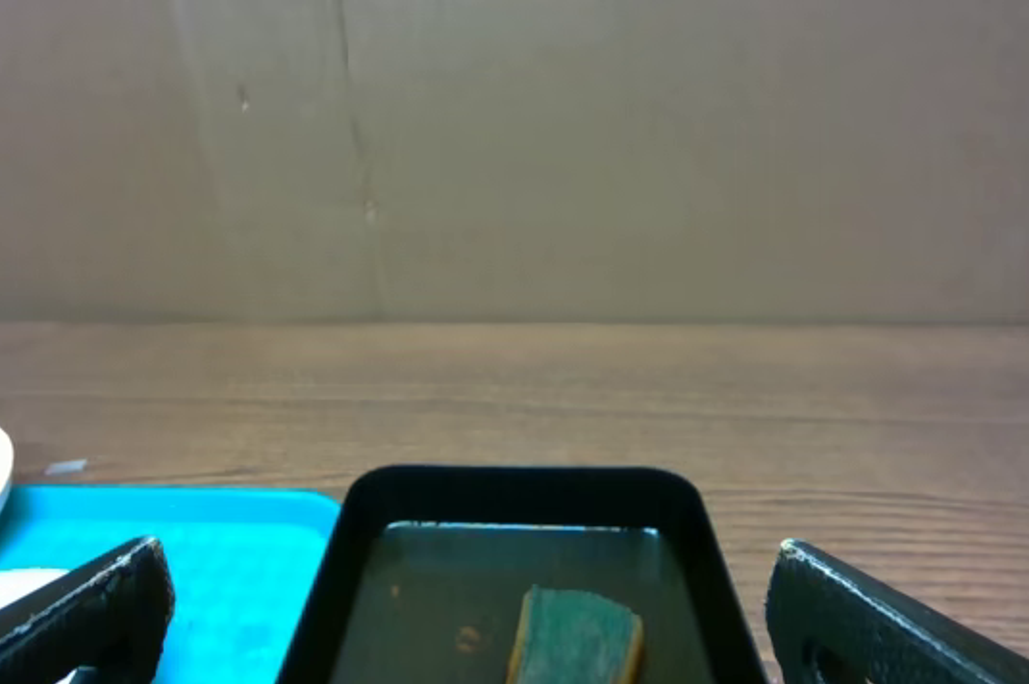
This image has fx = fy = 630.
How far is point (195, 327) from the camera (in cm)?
66.8
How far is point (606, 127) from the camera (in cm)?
54.2
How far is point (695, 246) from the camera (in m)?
0.580
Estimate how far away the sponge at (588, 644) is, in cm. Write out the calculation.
Real size: about 5.2 cm
Opposite edges: (516, 638), (641, 650)
Size in the image = sqrt((641 - 516)^2 + (650 - 638)^2) = 126 px
Distance = focal length * real size / size in the image = 630 * 5.2 / 126 = 26.0 cm
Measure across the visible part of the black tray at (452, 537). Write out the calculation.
Real size: about 18.6 cm
Opposite edges: (318, 579), (727, 579)
Size in the image = 727 - 318 = 409 px
